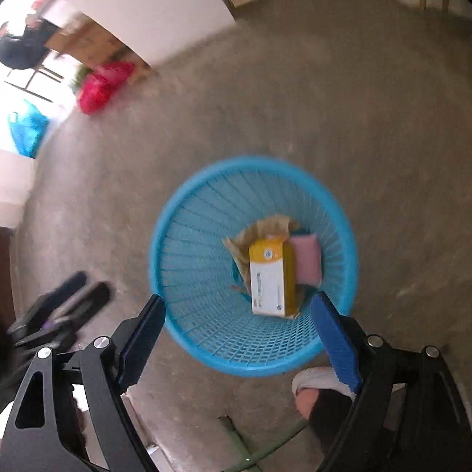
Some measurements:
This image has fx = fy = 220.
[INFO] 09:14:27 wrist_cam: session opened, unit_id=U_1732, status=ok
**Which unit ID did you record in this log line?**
The unit ID recorded is U_1732.

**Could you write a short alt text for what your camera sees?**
A round blue basket with a few small items inside sits on a grey floor, with gripper fingers in the foreground.

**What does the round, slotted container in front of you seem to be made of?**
It seems to be made of plastic.

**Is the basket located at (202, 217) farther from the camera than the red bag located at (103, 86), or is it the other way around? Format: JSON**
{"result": "red bag"}

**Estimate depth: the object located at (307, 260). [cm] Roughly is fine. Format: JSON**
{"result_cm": 34}

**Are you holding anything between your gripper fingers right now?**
No, nothing is held.

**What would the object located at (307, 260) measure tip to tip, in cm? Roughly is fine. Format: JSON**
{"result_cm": 9}

